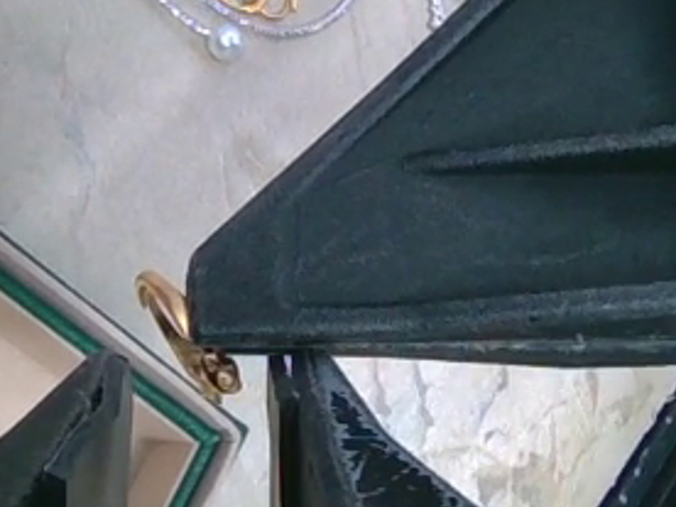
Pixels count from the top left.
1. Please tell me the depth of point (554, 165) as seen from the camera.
around 143 millimeters
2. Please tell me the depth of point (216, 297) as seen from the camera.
around 136 millimeters
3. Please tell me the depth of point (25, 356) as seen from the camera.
around 239 millimeters
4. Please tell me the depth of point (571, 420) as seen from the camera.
around 427 millimeters
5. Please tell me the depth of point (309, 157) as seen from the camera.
around 142 millimeters
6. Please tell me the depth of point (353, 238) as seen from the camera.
around 140 millimeters
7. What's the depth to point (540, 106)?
around 147 millimeters
